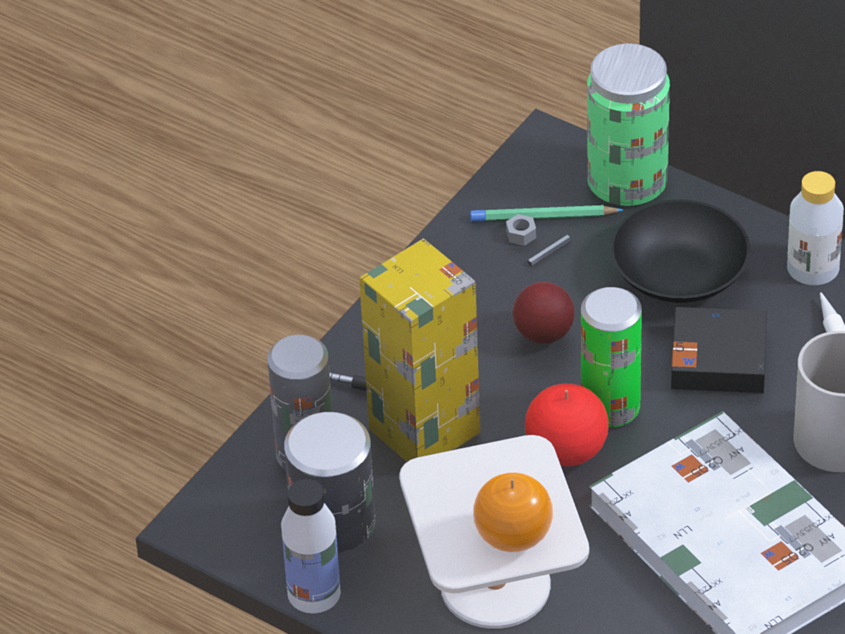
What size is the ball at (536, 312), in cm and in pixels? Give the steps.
Physical size: about 5.6 cm
Edge pixels: (512, 312), (574, 312)
Apparent size = 574 - 512 = 62 px
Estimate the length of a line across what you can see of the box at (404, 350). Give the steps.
Physical size: about 10.0 cm
Edge pixels: (364, 353), (477, 346)
Apparent size = sqrt((477 - 364)^2 + (353 - 346)^2) = 113 px
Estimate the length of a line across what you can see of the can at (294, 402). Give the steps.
Physical size: about 5.2 cm
Edge pixels: (272, 404), (331, 399)
Apparent size = sqrt((331 - 272)^2 + (404 - 399)^2) = 59 px
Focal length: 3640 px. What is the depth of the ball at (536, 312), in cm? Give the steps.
Distance = focal length * physical size / apparent size = 3640 * 5.6 / 62 = 328.8 cm
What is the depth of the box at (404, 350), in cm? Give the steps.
Distance = focal length * physical size / apparent size = 3640 * 10.0 / 113 = 322.1 cm
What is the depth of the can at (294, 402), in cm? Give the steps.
Distance = focal length * physical size / apparent size = 3640 * 5.2 / 59 = 320.8 cm
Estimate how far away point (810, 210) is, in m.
3.326
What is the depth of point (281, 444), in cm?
321.8
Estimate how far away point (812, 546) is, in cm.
312.9
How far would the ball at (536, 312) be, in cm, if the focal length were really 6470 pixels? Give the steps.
Distance = focal length * physical size / apparent size = 6470 * 5.6 / 62 = 584.4 cm
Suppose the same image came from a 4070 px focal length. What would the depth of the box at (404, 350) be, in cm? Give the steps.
Distance = focal length * physical size / apparent size = 4070 * 10.0 / 113 = 360.2 cm
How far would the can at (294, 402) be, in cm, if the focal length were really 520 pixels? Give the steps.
Distance = focal length * physical size / apparent size = 520 * 5.2 / 59 = 45.8 cm
